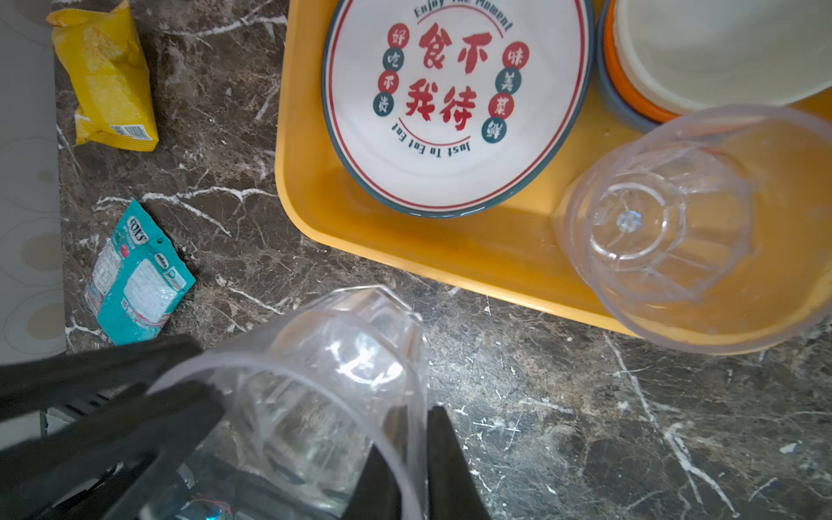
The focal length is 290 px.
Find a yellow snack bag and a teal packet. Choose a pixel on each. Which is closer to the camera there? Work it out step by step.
Yellow snack bag: at (93, 38), depth ≈ 29.8 cm
Teal packet: at (140, 280), depth ≈ 35.5 cm
Comparison: 29.8 < 35.5
Closer to the camera: yellow snack bag
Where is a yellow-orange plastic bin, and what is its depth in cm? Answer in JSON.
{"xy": [492, 251], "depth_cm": 25.5}
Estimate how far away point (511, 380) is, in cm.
27.4
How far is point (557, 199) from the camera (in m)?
0.241
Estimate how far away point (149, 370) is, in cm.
8.1
